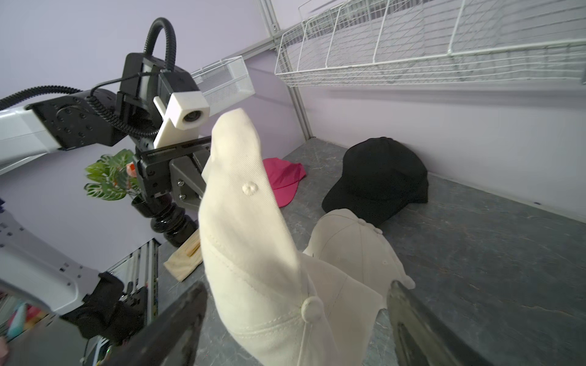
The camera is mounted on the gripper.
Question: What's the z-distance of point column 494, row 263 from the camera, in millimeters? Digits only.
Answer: 331

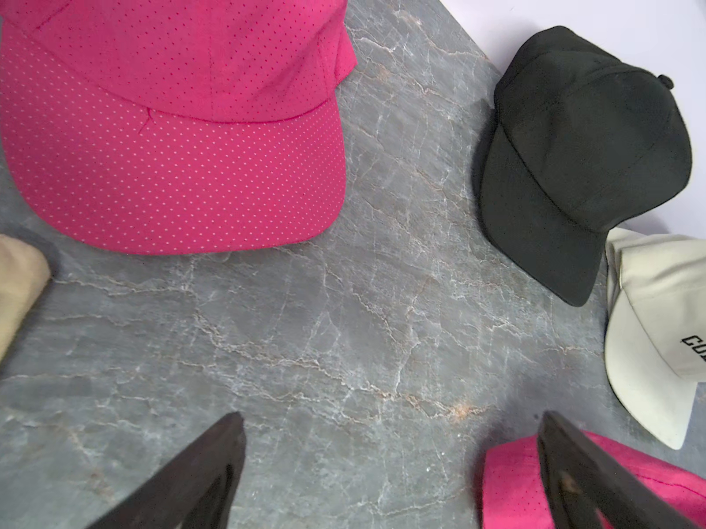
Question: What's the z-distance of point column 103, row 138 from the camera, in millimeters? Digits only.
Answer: 167

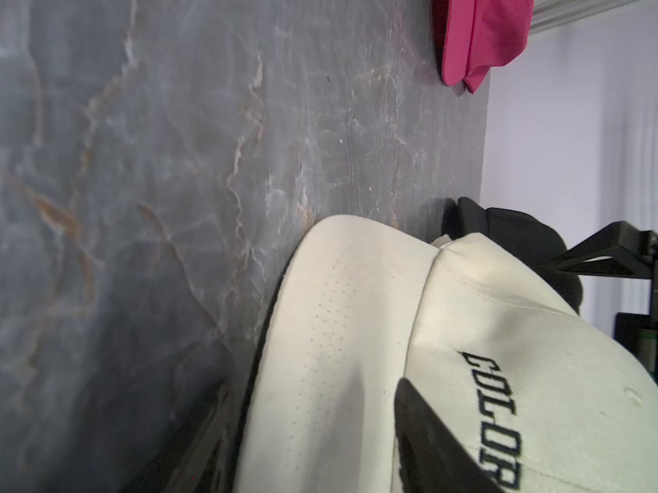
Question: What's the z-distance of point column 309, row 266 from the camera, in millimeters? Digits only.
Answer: 118

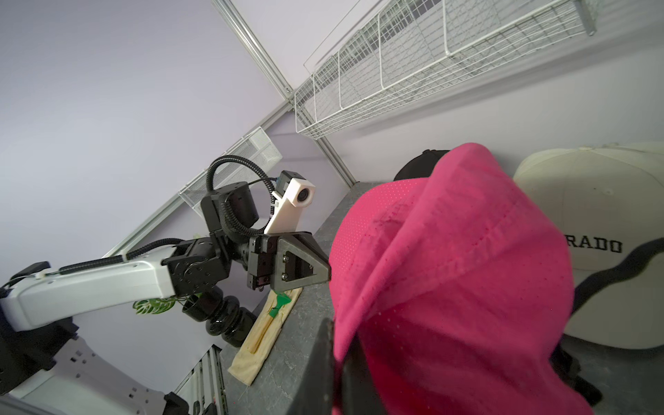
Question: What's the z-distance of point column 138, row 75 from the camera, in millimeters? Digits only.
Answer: 625

